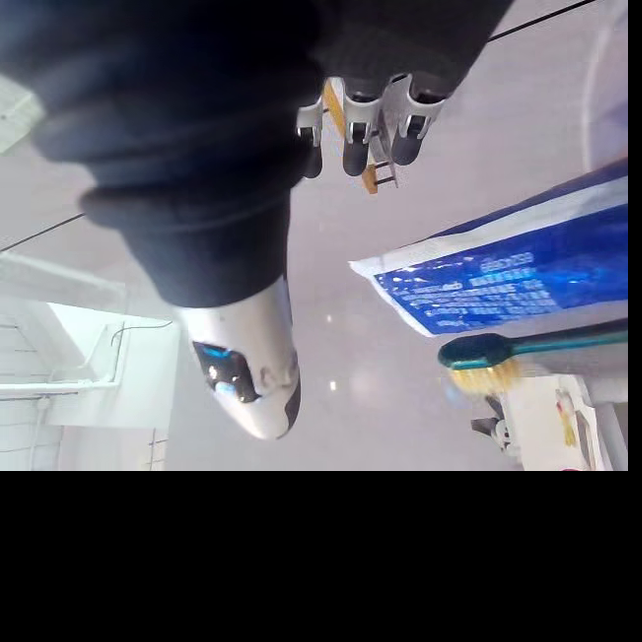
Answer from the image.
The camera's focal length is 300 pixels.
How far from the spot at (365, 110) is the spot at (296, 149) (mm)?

103mm

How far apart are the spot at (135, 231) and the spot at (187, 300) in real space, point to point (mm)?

21mm

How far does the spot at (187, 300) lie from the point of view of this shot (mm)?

73mm

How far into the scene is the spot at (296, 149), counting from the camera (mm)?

66mm

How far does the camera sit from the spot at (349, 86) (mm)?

134mm

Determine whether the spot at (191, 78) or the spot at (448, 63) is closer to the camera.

the spot at (191, 78)

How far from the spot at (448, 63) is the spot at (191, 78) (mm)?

66mm

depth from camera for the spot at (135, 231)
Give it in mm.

61mm

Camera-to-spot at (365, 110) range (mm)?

154mm

